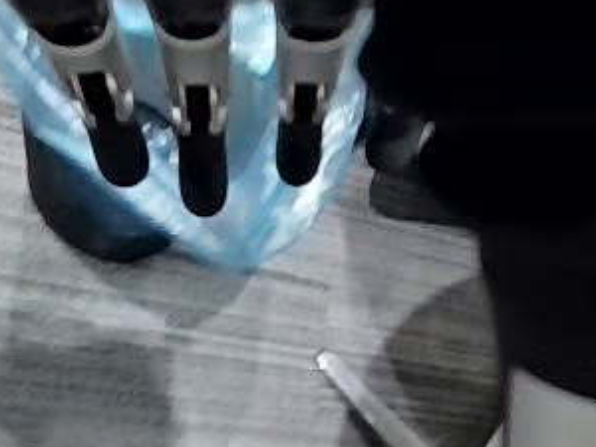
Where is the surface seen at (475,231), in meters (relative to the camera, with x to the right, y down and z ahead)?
(0.018, 0.001, 0.063)

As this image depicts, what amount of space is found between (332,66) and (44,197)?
46.3 cm

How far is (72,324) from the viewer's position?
57.1 centimetres

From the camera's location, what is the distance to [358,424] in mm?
689

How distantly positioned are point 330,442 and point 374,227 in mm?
272

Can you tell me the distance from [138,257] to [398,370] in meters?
0.35

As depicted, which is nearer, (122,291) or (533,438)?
(533,438)

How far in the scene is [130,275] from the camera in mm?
610

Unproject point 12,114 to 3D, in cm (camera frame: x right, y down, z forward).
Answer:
(-28.3, -10.7, 59.8)

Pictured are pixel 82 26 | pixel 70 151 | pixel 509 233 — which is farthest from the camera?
pixel 70 151

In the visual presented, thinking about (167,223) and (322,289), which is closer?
(167,223)

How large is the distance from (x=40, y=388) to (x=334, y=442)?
12.93 inches

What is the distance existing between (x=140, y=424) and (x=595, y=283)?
1.916 feet

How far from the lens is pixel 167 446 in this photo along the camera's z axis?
0.58m

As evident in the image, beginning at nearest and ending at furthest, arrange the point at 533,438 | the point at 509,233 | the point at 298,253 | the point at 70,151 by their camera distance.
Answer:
the point at 509,233, the point at 533,438, the point at 70,151, the point at 298,253

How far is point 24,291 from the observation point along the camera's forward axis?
55.8 centimetres

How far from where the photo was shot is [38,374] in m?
0.54

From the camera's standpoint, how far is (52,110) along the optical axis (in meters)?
0.32

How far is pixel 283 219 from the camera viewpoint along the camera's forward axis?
368 mm

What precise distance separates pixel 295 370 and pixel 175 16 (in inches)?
22.98

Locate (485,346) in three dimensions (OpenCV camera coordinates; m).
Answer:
(0.253, 0.167, 0.809)

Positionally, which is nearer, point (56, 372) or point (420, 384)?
point (56, 372)

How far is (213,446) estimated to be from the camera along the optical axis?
0.60m
